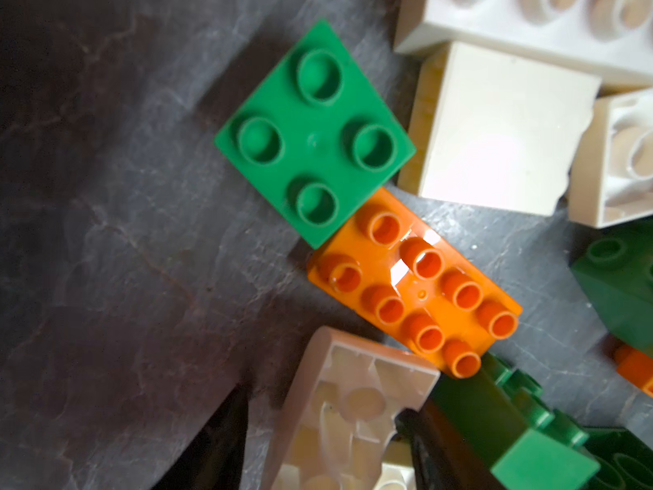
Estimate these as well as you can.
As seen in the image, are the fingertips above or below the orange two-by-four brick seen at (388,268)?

below

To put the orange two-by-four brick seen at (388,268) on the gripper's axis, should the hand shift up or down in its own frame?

up

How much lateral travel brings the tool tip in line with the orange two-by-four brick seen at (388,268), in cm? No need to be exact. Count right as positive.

2

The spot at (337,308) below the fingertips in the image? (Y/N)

N

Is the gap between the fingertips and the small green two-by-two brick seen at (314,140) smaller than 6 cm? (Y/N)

N

